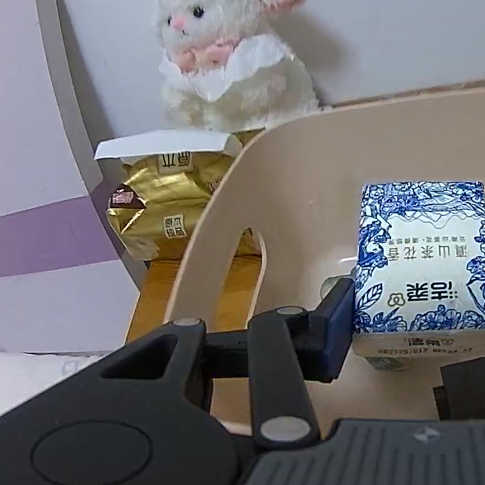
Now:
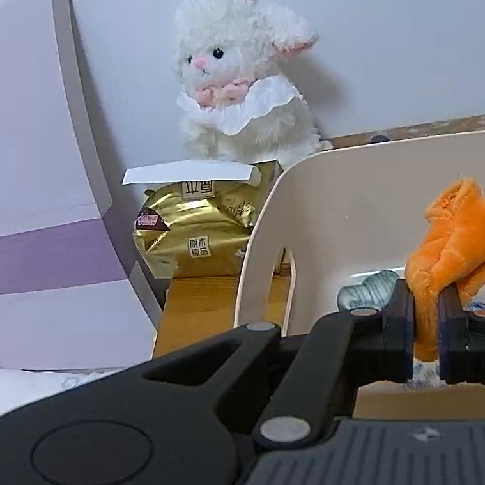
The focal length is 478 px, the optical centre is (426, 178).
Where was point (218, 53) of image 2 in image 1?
[199, 12]
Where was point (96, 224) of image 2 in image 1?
[84, 202]
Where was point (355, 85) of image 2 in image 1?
[359, 45]
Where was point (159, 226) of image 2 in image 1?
[135, 204]
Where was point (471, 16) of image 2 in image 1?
out of view
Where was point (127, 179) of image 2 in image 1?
[99, 154]
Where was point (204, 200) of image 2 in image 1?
[181, 175]
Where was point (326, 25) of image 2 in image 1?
out of view
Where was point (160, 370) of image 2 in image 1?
on the gripper
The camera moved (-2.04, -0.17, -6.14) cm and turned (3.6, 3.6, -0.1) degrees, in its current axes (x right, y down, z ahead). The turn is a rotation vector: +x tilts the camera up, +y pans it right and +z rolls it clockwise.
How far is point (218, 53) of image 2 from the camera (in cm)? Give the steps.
Match in image 1: (199, 12)
Lens distortion: too large to triangulate
Estimated depth ≈ 42.6 cm
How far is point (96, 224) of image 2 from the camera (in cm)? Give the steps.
Match in image 1: (84, 202)
Lens distortion: too large to triangulate
Estimated depth ≈ 48.9 cm
